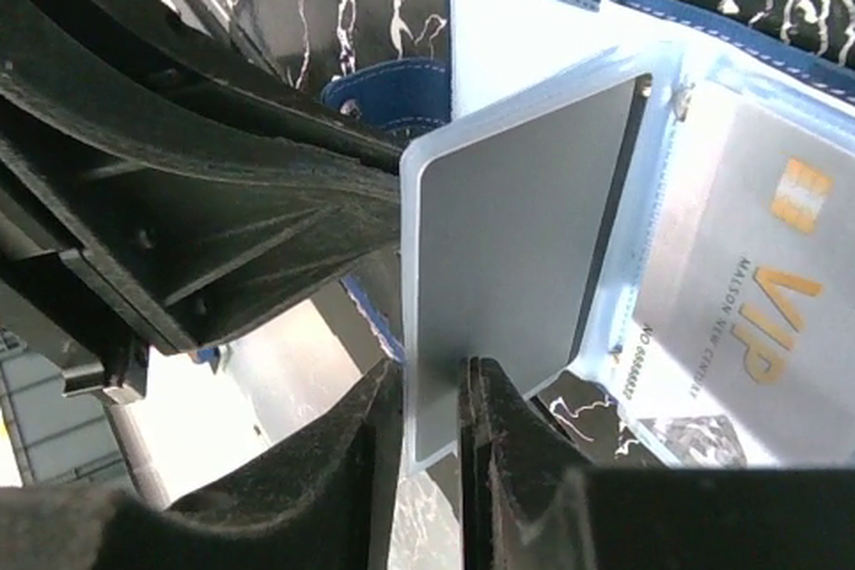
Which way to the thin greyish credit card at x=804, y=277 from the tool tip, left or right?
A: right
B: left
A
